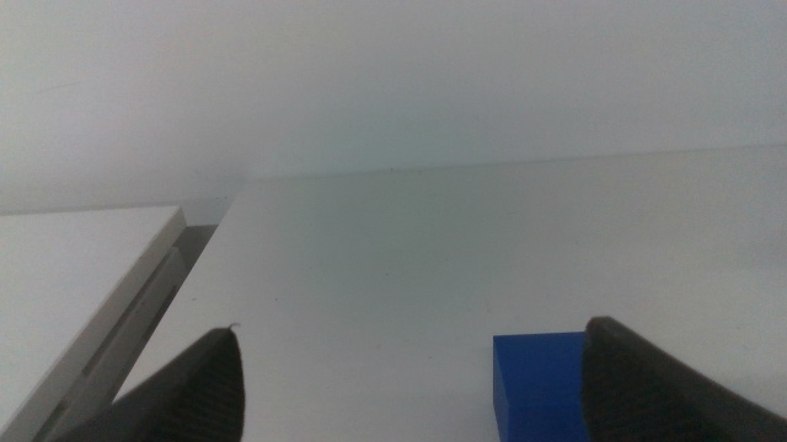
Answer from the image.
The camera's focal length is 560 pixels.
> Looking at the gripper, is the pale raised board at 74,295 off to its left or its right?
left
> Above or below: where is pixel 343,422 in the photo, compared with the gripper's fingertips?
below
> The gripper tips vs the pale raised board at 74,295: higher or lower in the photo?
lower
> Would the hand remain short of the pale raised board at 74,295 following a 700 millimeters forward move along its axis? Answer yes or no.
no
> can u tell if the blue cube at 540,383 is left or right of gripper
right
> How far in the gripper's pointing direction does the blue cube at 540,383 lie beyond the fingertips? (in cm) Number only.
12.7
